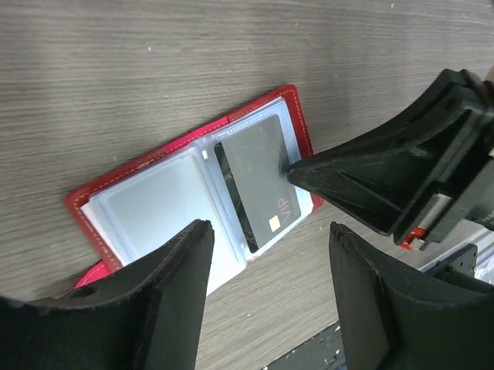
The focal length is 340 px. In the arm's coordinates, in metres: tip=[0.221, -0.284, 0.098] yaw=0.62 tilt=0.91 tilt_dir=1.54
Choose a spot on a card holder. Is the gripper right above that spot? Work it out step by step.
Card holder: at (127, 210)
Going straight down, the gripper lands at: (197, 200)
Offset right in the image ≈ -0.039 m
Offset up in the image ≈ -0.002 m
Image right, in the arm's axes = (cos(yaw), sin(yaw)) = (cos(0.62), sin(0.62)) = (0.814, 0.581)
Image up, in the arm's axes = (-sin(yaw), cos(yaw)) = (-0.581, 0.814)
Move = offset right × image right + offset up × image up = -0.039 × (0.814, 0.581) + (-0.002) × (-0.581, 0.814) = (-0.031, -0.024) m
Target = tip + move = (0.221, -0.284) + (-0.031, -0.024) = (0.190, -0.308) m
Length of the move = √((-0.031)² + (-0.024)²) = 0.039 m
Lined up (within 0.02 m)? 0.039 ≥ 0.02, so no
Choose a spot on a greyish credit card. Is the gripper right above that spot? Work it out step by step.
Greyish credit card: at (253, 156)
Going straight down, the gripper lands at: (197, 200)
Offset right in the image ≈ 0.040 m
Offset up in the image ≈ 0.024 m
Image right, in the arm's axes = (cos(yaw), sin(yaw)) = (cos(0.62), sin(0.62)) = (0.814, 0.581)
Image up, in the arm's axes = (-sin(yaw), cos(yaw)) = (-0.581, 0.814)
Move = offset right × image right + offset up × image up = 0.040 × (0.814, 0.581) + 0.024 × (-0.581, 0.814) = (0.019, 0.043) m
Target = tip + move = (0.221, -0.284) + (0.019, 0.043) = (0.240, -0.241) m
Length of the move = √(0.019² + 0.043²) = 0.047 m
Lined up (within 0.02 m)? 0.047 ≥ 0.02, so no
